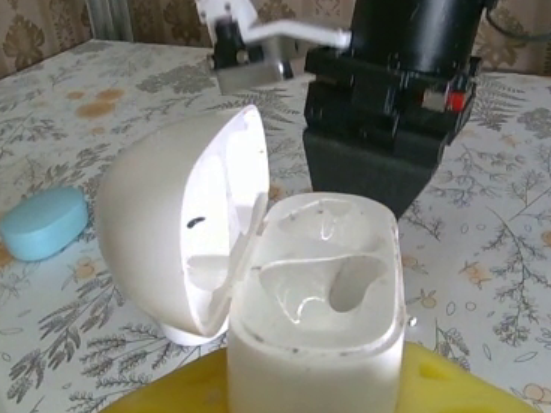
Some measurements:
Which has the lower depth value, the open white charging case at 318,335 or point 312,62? open white charging case at 318,335
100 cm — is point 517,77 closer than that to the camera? yes
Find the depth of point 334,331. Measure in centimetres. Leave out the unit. 6.3
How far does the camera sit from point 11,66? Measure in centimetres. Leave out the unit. 72.5
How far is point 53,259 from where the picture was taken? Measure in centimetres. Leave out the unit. 38.4
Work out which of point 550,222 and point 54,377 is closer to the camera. point 54,377
